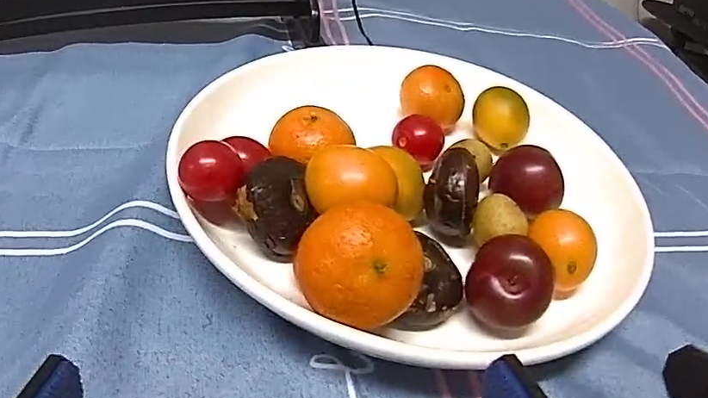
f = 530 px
### Looking at the gripper camera image, is the orange fruit at (357, 260) narrower than 9 centimeters? Yes or no?
yes

### Destination is the red tomato at (209, 167). Moving the white plate at (357, 81) there: closer to the camera or farther from the camera?
closer

### Relative to where the smaller orange at (563, 233) is, is the white plate at (357, 81) closer to the lens or farther from it?
farther

